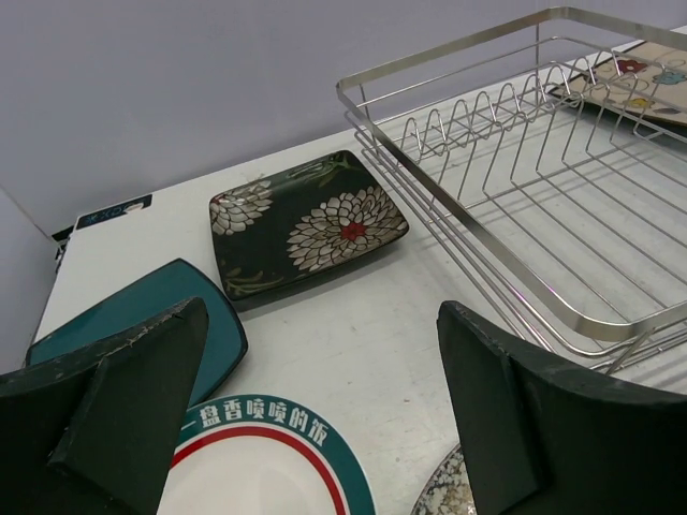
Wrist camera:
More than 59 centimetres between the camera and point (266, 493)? no
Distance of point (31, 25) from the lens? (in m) From the lens, point (31, 25) is about 0.46 metres away.
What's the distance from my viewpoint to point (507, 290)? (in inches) The camera is separated from point (507, 290) by 14 inches.
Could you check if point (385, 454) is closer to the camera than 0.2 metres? no
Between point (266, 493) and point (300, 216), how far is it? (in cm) distance from point (300, 216) to point (266, 493) is roughly 29 centimetres
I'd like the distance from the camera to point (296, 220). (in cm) The distance between the lens and point (296, 220) is 48 centimetres.
